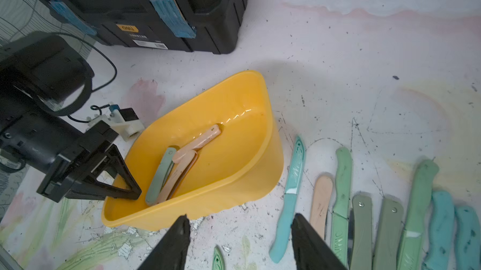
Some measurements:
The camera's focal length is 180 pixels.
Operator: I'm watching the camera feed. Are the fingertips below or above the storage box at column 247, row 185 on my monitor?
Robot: below
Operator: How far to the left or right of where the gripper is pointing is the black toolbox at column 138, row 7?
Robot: 6.6 in left
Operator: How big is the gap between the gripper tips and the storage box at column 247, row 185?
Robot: around 3.5 in
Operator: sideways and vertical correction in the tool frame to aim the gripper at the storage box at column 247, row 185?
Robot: 0.4 in right; 1.8 in down
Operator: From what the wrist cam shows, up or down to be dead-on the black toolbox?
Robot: up
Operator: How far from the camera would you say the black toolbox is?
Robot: around 11.8 in
